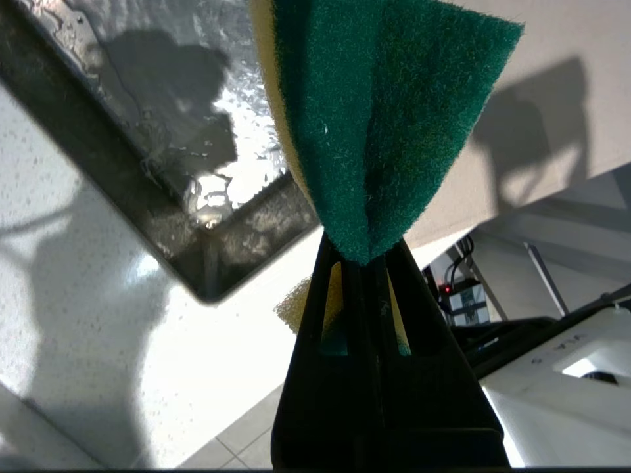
**Question:** What's the range from the camera to the point at x=542, y=32? Answer in inches. Number only.
**Answer:** 15.6

**Question:** I wonder if the point at x=260, y=339 is further away from the camera than the point at x=55, y=261. True or false?
**Answer:** true

**Question:** distance camera the cream cutting board @ x=569, y=85
Answer in inches. Number only.
**Answer:** 16.2

**Question:** Checking: how far is the point at x=486, y=376 from my camera right now? Answer in inches. Number only.
**Answer:** 17.0

